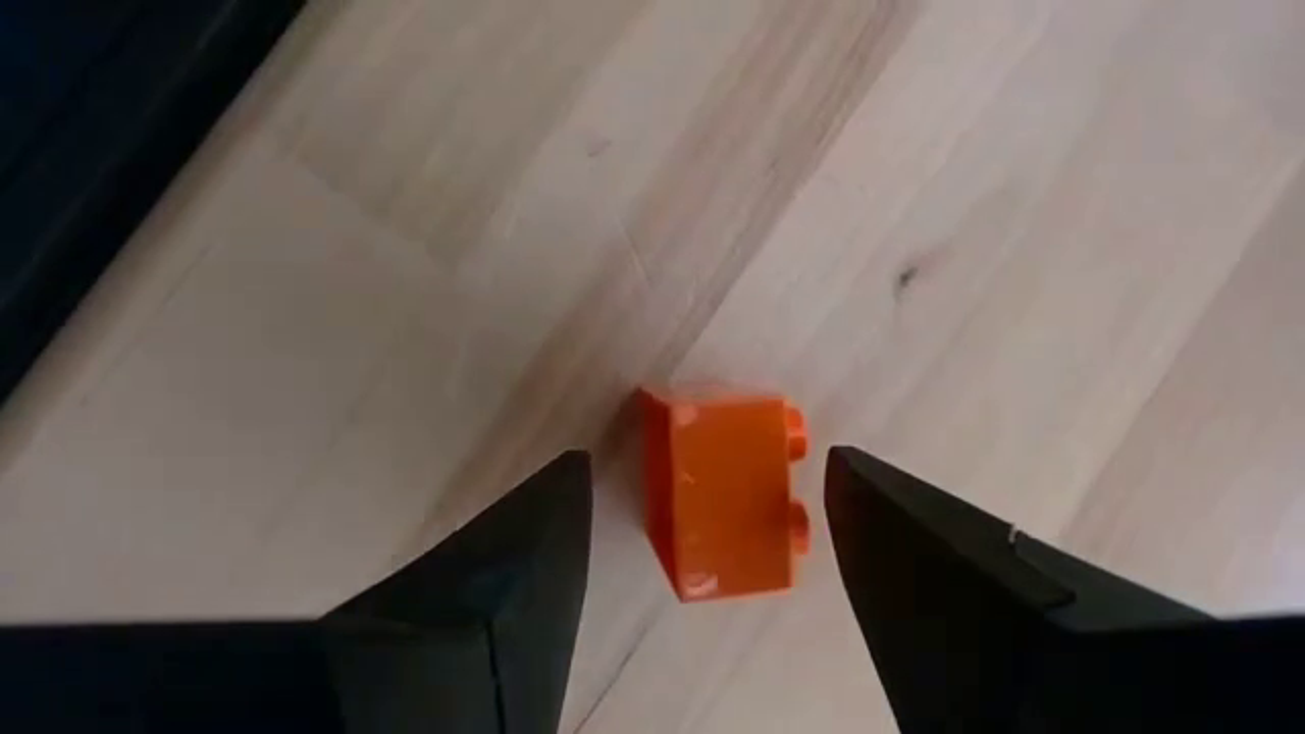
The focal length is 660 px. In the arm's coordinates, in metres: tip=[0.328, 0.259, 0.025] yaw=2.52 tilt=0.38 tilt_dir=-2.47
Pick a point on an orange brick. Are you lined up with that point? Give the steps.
Orange brick: pixel (724, 496)
Going straight down, the gripper lands at: (707, 478)
Error right in the picture ≈ 0.002 m
Error up in the picture ≈ -0.002 m
Picture right, in the arm's axes = (cos(yaw), sin(yaw)) = (cos(2.52), sin(2.52)) = (-0.813, 0.582)
Picture up, in the arm's axes = (-sin(yaw), cos(yaw)) = (-0.582, -0.813)
Move = error right × picture right + error up × picture up = 0.002 × (-0.813, 0.582) + (-0.002) × (-0.582, -0.813) = (0.000, 0.003) m
New position = tip + move = (0.328, 0.259) + (0.000, 0.003) = (0.328, 0.262) m
Length of the move = √(0.000² + 0.003²) = 0.003 m
Lined up (within 0.02 m)? 0.003 < 0.02, so yes
